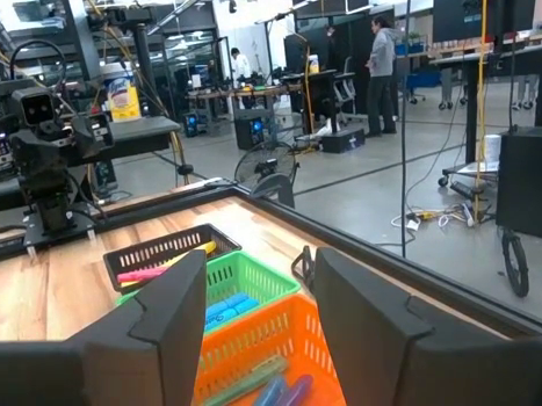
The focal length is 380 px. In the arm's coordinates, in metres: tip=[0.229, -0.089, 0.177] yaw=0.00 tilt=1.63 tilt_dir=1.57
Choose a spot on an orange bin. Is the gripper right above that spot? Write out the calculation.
Orange bin: pixel (279, 331)
Spot straight below the gripper: below the picture
Offset right in the picture ≈ 0.013 m
Offset up in the picture ≈ 0.191 m
Picture right, in the arm's axes = (cos(yaw), sin(yaw)) = (cos(0.00), sin(0.00)) = (1.000, 0.000)
Picture up, in the arm's axes = (-sin(yaw), cos(yaw)) = (0.000, 1.000)
Move = offset right × picture right + offset up × picture up = 0.013 × (1.000, 0.000) + 0.191 × (0.000, 1.000) = (0.013, 0.191) m
Target = tip + move = (0.229, -0.089) + (0.013, 0.191) = (0.242, 0.102) m
Length of the move = √(0.013² + 0.191²) = 0.191 m
Lined up (within 0.02 m)? 0.191 ≥ 0.02, so no
